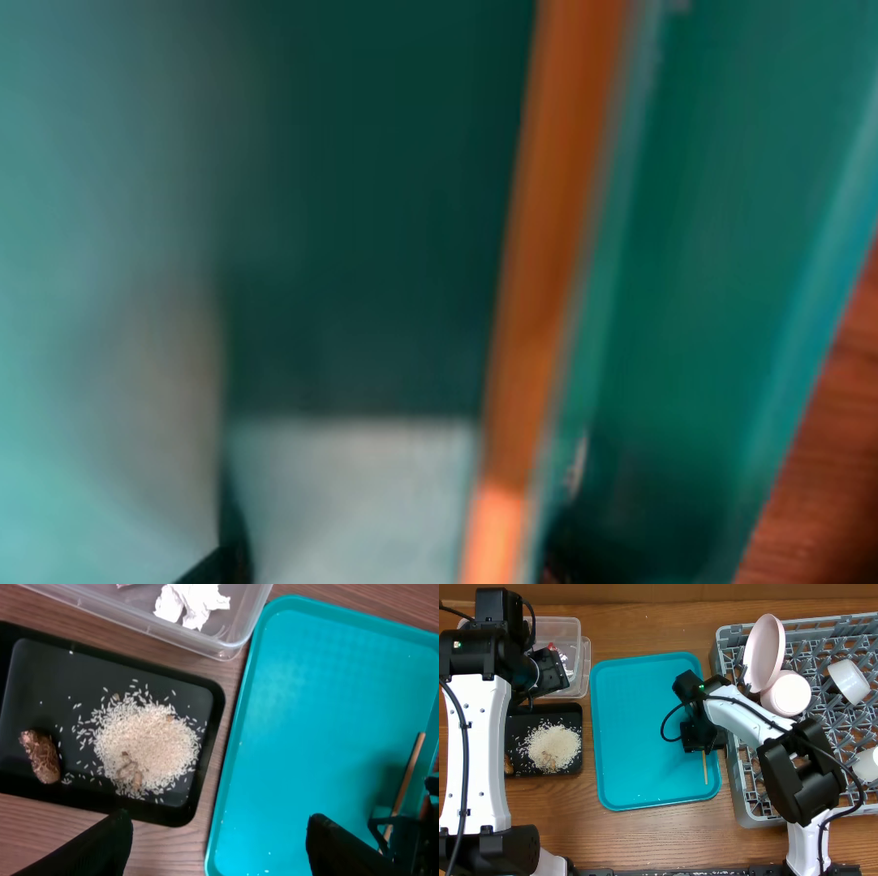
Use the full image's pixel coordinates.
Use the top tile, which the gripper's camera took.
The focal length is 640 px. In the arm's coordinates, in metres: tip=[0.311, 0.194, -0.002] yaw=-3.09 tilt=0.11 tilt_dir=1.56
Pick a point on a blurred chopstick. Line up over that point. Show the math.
Blurred chopstick: pixel (530, 334)
Going straight down, the gripper lands at: (387, 564)
Offset right in the image ≈ 0.018 m
Offset up in the image ≈ 0.040 m
Image right, in the arm's axes = (cos(yaw), sin(yaw)) = (cos(-3.09), sin(-3.09)) = (-0.999, -0.052)
Image up, in the arm's axes = (-sin(yaw), cos(yaw)) = (0.052, -0.999)
Move = offset right * image right + offset up * image up = 0.018 * (-0.999, -0.052) + 0.040 * (0.052, -0.999) = (-0.016, -0.041) m
Goal = tip + move = (0.311, 0.194) + (-0.016, -0.041) = (0.295, 0.153) m
Length of the move = sqrt((-0.016)^2 + (-0.041)^2) = 0.044 m
Lined up before moving (within 0.02 m)? 0.044 >= 0.02, so no
